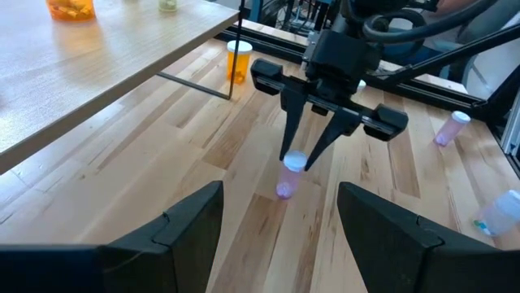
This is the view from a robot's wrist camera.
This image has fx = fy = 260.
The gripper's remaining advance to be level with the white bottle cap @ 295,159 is 17 centimeters.
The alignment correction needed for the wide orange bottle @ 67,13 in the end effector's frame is 20 centimeters left and 9 centimeters up.
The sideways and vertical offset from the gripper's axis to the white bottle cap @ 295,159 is 3 centimeters right and 6 centimeters down.
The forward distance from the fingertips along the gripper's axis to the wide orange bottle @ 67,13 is 19 centimeters.
